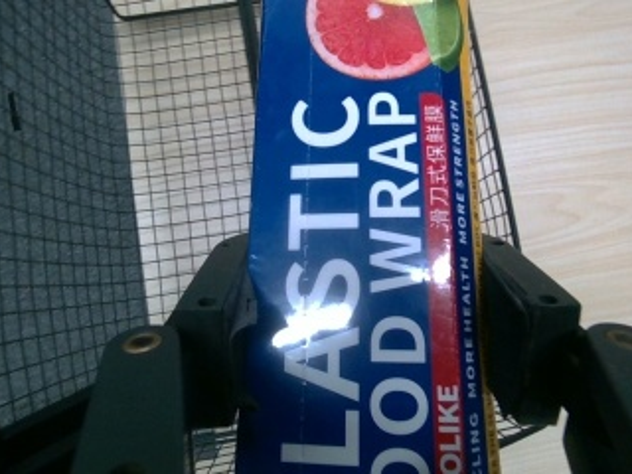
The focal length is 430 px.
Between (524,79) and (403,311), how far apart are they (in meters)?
0.37

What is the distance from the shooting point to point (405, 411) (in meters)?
0.08

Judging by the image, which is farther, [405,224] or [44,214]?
[44,214]

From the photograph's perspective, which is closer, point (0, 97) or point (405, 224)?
point (405, 224)

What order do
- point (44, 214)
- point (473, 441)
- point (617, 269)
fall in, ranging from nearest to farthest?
1. point (473, 441)
2. point (617, 269)
3. point (44, 214)

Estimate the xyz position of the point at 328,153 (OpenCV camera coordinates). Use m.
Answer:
(0.003, -0.018, 0.091)

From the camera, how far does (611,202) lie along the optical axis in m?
0.36

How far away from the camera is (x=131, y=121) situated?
0.37m

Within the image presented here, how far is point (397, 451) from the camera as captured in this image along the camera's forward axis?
2.95 inches

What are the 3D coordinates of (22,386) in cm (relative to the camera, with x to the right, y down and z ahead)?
(-64.6, 32.8, 93.9)

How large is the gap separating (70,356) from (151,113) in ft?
2.56

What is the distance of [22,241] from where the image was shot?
95.1 cm

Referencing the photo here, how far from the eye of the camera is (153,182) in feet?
1.20

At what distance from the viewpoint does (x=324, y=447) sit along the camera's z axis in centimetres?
7.6

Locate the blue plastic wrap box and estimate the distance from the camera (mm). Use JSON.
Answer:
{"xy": [364, 198], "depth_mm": 87}

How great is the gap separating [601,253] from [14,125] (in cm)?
113.4

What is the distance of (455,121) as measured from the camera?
8.9 cm

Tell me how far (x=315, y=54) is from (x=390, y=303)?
0.06m
